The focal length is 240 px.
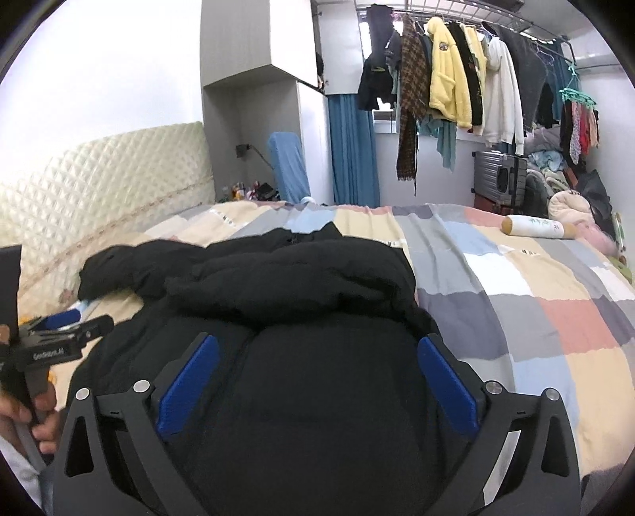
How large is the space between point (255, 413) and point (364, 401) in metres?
0.111

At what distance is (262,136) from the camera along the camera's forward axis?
1.413 meters

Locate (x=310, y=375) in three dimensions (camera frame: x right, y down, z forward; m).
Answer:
(-0.006, 0.124, 0.252)

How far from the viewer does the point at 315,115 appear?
1.550 meters

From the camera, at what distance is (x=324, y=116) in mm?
1726

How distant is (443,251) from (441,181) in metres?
1.831

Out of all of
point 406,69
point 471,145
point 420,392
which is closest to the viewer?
point 420,392

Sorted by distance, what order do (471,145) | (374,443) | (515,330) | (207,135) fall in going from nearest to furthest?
(374,443), (515,330), (207,135), (471,145)

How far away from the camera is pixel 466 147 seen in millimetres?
1749

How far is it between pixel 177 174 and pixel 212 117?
1.549ft

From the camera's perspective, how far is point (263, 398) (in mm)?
223

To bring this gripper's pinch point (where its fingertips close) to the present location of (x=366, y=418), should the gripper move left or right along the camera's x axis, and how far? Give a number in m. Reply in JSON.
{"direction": "right", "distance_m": 0.048}

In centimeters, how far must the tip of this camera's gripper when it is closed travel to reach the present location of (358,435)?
13.9

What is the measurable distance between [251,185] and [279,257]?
1.373m

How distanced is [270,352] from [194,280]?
0.217 meters

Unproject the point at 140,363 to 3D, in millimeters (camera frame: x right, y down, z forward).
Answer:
(-239, 137, 249)

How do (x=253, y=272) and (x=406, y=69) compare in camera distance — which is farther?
(x=406, y=69)

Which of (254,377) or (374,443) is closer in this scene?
(374,443)

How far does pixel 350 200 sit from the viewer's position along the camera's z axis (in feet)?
7.240

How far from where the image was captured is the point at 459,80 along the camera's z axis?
2.620 feet

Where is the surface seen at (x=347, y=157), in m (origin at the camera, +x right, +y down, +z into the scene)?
(0.287, -0.949, 2.018)

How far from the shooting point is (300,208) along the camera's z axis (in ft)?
3.242

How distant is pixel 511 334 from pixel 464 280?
0.176 metres

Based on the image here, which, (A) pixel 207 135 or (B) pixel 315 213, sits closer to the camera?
(B) pixel 315 213

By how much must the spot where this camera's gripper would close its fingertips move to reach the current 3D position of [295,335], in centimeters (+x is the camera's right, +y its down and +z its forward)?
(-2.7, 5.8, 18.2)

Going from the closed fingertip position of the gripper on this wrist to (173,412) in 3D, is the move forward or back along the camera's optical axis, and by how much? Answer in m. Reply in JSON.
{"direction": "back", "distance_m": 0.068}

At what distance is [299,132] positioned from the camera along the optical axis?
135.2 centimetres
